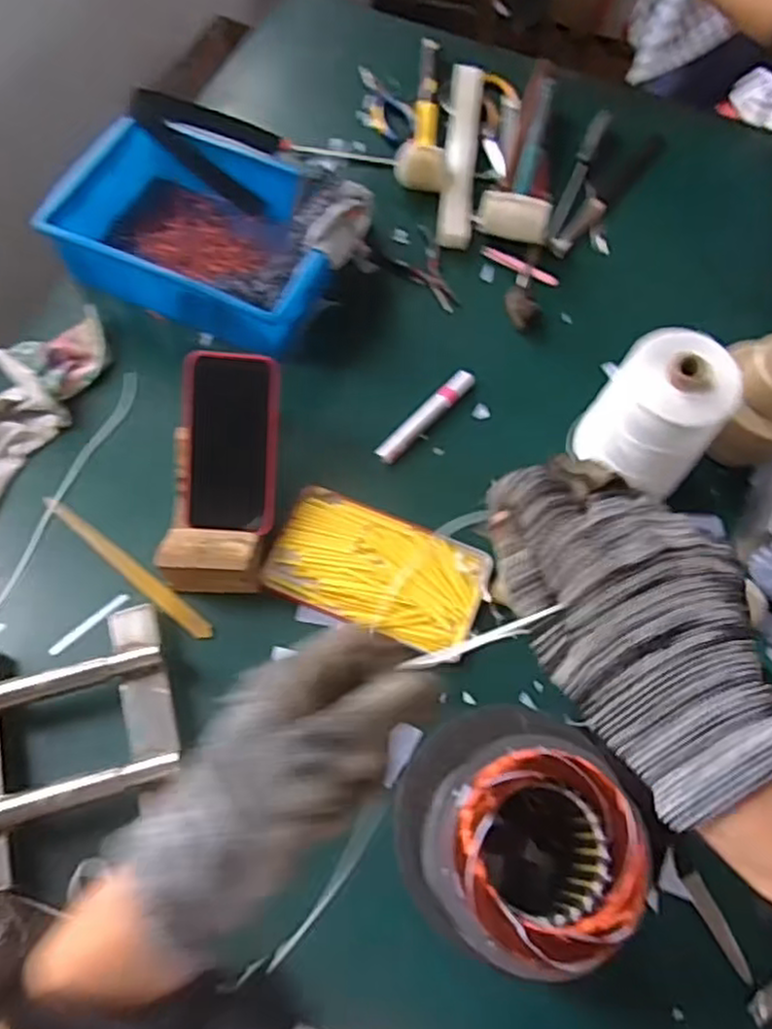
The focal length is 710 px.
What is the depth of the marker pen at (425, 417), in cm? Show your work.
Opposite edges: (380, 460), (471, 373)
Actual size across the line of sight ≈ 13.4 cm
Size in the image = √((471 - 380)² + (460 - 373)²) = 126 px
Depth = focal length · actual size / size in the image = 710 · 13.4 / 126 = 75.5 cm
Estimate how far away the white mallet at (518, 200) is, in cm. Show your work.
Opposite edges: (549, 74), (505, 240)
Actual size across the line of sight ≈ 22.0 cm
Size in the image = √((549 - 505)² + (240 - 74)²) = 172 px
Depth = focal length · actual size / size in the image = 710 · 22.0 / 172 = 90.8 cm
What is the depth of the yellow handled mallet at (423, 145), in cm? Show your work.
Opposite edges: (424, 38), (424, 193)
Actual size across the line of sight ≈ 20.2 cm
Size in the image = 193 - 38 = 155 px
Depth = focal length · actual size / size in the image = 710 · 20.2 / 155 = 92.5 cm
